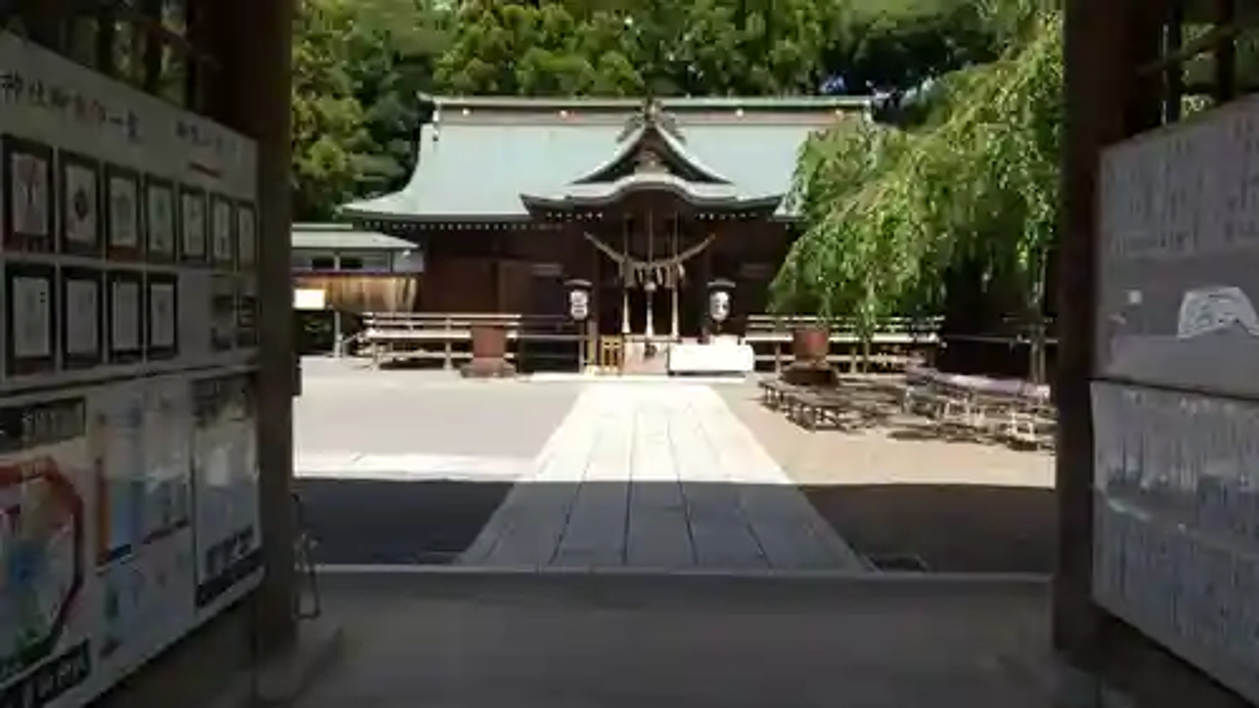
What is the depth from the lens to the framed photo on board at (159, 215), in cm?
515.2
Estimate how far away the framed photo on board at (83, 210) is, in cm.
434.8
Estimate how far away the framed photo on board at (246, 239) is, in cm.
635.5
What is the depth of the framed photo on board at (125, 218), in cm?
475.0
